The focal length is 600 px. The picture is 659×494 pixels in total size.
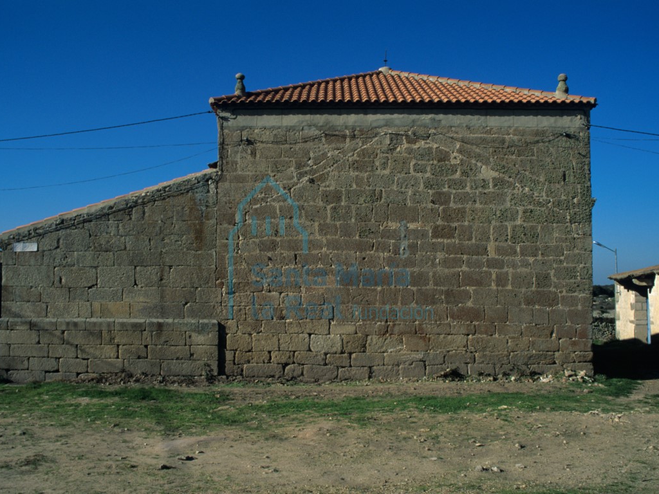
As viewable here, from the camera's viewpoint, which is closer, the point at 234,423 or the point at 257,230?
the point at 234,423

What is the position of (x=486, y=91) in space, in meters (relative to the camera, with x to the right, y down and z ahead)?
(3.02, -2.98, 11.48)

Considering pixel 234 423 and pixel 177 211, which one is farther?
pixel 177 211

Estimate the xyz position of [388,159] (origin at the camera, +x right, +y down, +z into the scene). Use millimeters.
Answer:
(1042, -1544, 10584)

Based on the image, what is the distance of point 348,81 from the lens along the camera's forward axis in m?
12.4

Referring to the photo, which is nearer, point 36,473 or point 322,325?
point 36,473

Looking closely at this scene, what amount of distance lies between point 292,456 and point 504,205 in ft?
20.2

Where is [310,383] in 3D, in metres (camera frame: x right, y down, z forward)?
(-0.33, 2.35, 10.30)

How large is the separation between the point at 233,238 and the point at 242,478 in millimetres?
5445

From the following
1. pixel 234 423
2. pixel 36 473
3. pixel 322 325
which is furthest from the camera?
pixel 322 325

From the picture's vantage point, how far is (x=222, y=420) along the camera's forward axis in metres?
8.03

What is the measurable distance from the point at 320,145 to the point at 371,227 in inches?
67.6

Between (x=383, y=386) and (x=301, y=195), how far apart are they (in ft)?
11.7

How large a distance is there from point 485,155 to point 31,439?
8211 millimetres

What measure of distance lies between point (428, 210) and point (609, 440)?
15.8 ft

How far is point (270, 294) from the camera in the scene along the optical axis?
10.4m

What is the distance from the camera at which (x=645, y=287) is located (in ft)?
63.2

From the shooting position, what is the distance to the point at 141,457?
21.1 ft

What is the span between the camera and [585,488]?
535 centimetres

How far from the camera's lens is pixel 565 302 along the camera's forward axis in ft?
34.3

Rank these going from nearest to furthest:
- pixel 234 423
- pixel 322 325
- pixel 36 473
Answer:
pixel 36 473 → pixel 234 423 → pixel 322 325

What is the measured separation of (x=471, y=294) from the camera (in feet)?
34.2

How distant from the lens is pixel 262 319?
10.4m
